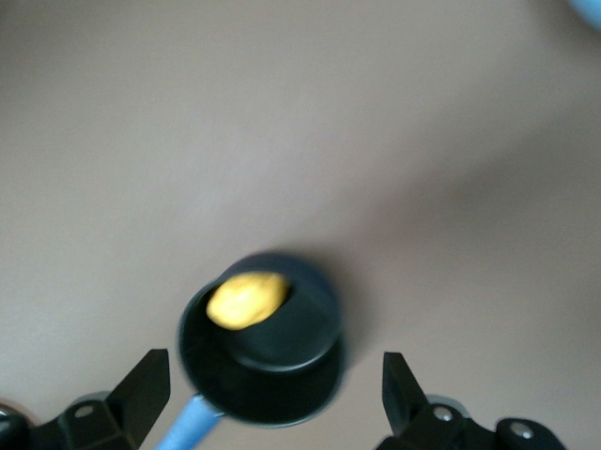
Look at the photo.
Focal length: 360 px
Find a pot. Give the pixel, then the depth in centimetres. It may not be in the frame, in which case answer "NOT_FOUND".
(272,370), 43.9 cm
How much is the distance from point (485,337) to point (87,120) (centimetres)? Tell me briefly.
About 51.4 cm.
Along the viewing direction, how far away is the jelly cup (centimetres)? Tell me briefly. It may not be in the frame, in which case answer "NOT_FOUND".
NOT_FOUND
